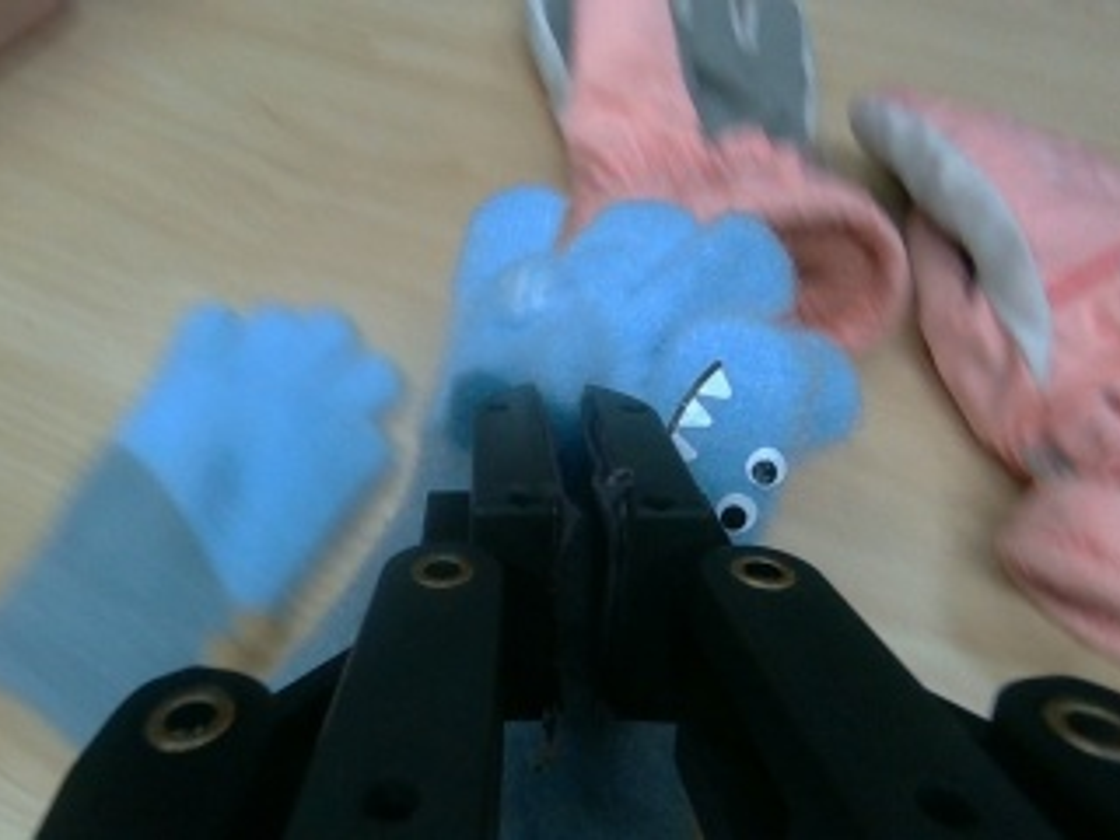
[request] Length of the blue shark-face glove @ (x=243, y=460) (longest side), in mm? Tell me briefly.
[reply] Estimated 134 millimeters.
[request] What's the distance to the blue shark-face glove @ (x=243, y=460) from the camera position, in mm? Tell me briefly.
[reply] 206 millimeters.
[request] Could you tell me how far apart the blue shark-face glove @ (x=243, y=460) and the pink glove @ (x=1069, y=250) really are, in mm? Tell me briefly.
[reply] About 229 millimeters, straight-line.
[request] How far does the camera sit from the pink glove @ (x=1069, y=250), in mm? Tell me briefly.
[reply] The depth is 202 millimeters.
